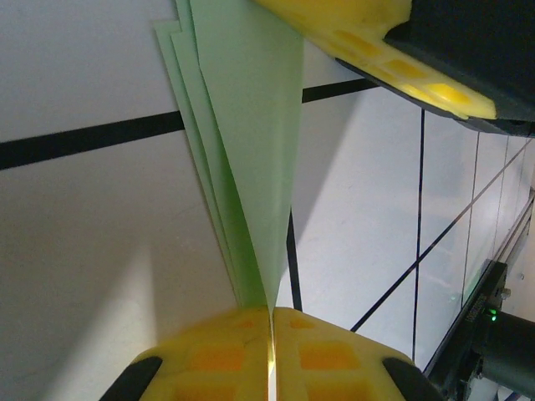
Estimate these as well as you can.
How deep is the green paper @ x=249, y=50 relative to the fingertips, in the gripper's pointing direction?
0.017m.

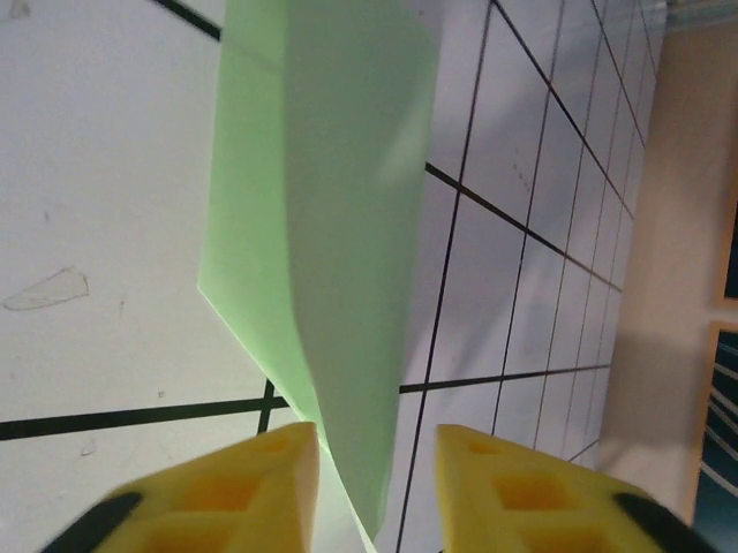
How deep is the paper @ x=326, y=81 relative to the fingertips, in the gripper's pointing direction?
0.093m.

